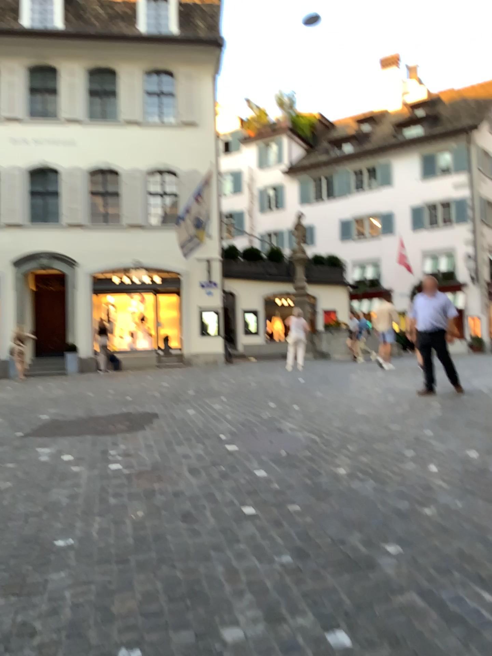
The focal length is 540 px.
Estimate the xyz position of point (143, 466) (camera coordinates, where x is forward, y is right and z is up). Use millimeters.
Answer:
(4770, -899, -1290)

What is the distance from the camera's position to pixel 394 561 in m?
2.96

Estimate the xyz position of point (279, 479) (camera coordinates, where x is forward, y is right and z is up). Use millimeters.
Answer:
(4375, 280, -1288)

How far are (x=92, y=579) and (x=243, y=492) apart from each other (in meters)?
1.54

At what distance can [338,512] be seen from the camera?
12.0 ft

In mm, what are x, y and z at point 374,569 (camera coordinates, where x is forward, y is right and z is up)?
(2873, 690, -1325)

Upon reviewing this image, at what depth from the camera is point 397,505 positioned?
12.4 ft

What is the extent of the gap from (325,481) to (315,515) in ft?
2.31

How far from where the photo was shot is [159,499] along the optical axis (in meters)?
3.93

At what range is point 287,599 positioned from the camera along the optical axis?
101 inches

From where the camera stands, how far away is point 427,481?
4.24 m

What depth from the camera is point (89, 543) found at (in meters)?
3.18

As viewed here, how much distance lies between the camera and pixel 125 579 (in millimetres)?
2740

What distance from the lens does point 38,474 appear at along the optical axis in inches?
182
